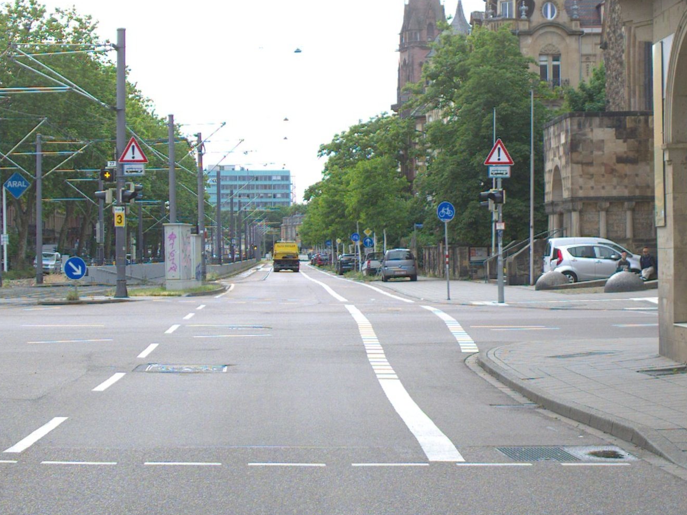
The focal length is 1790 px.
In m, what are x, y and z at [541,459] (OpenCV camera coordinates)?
(1.42, 1.44, 12.89)

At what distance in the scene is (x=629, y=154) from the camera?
72233mm

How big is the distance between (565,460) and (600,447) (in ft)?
3.03

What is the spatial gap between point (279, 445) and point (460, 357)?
1174 centimetres

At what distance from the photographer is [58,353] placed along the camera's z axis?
24.9 m

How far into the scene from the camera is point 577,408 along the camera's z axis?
17.0m

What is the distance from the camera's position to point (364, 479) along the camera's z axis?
11.6m

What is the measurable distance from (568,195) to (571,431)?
62.9m

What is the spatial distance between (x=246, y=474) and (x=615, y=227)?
2435 inches

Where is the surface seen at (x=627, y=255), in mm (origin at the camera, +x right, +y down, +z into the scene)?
(10109, -58, 64124)

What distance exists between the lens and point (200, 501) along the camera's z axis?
34.5ft

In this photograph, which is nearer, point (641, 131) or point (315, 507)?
point (315, 507)

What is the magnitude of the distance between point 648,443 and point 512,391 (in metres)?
6.43

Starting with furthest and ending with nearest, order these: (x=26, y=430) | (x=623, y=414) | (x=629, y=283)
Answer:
(x=629, y=283), (x=623, y=414), (x=26, y=430)

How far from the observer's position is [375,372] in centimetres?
2253

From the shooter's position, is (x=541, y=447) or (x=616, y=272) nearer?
(x=541, y=447)

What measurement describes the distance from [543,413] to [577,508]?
7.07 metres

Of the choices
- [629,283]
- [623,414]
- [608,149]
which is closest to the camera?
[623,414]

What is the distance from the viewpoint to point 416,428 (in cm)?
1517

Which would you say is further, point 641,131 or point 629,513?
point 641,131

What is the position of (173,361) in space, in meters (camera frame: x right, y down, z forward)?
(-2.22, 1.36, 23.43)

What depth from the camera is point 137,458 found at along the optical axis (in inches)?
497

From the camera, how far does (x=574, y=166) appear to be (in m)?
76.4
